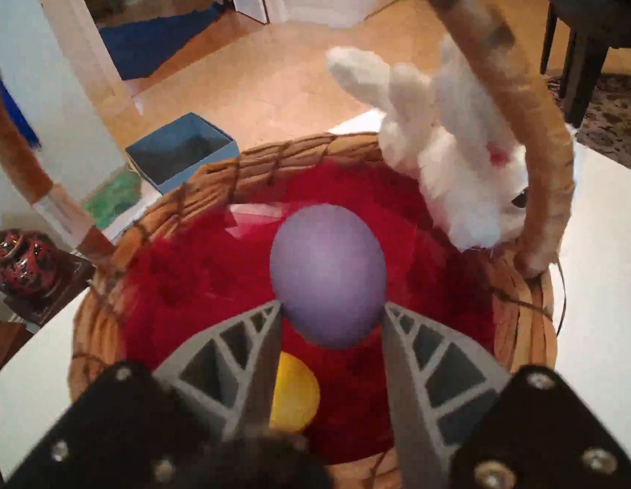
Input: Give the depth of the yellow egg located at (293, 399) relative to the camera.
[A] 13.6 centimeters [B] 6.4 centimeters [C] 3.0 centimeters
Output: A
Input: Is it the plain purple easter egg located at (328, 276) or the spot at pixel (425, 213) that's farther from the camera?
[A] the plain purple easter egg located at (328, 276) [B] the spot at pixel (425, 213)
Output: B
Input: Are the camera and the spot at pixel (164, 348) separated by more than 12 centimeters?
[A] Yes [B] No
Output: A
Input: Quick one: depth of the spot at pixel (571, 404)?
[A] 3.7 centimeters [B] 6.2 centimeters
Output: B
